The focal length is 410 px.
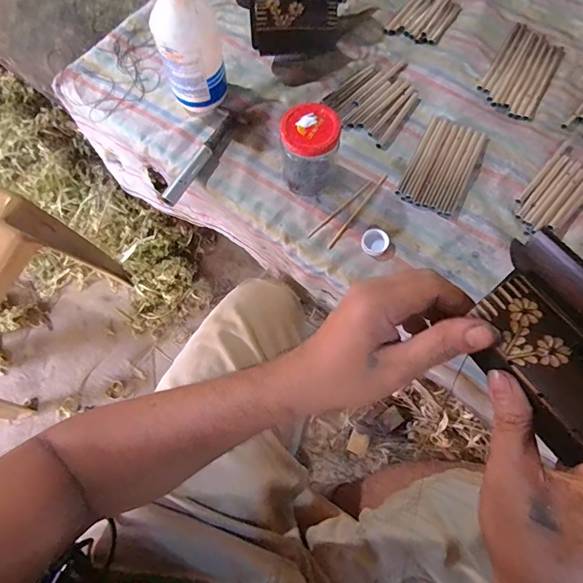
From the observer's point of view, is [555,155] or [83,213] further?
[83,213]

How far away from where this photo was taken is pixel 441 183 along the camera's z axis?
50.9 centimetres

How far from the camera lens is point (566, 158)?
1.672 feet

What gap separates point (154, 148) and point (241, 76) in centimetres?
15.9

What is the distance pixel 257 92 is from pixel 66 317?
76.7cm

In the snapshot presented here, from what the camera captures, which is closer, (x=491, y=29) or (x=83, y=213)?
(x=491, y=29)

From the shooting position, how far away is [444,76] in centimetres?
55.6

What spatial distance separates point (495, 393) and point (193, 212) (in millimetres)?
509

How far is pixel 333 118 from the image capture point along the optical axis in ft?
1.460

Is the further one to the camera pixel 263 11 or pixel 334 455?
pixel 334 455

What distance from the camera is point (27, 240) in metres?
0.680

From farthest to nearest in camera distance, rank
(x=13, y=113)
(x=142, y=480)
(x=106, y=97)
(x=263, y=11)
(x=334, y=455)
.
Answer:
1. (x=13, y=113)
2. (x=334, y=455)
3. (x=106, y=97)
4. (x=263, y=11)
5. (x=142, y=480)

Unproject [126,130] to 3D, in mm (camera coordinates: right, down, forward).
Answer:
(-225, -220, 559)

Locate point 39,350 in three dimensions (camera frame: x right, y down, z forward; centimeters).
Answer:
(-61.0, 14.3, 100.2)

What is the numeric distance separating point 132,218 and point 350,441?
28.24 inches

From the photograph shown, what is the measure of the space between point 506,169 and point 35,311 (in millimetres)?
1065

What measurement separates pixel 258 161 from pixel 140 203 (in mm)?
547

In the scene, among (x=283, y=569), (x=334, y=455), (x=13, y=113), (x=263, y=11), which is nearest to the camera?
(x=283, y=569)

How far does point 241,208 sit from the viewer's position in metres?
0.509

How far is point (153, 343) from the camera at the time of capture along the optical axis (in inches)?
39.65

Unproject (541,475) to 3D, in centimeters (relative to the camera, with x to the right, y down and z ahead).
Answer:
(13.7, 10.1, 22.7)

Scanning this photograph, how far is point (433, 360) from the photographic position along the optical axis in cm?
24.9

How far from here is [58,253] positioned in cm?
101.4
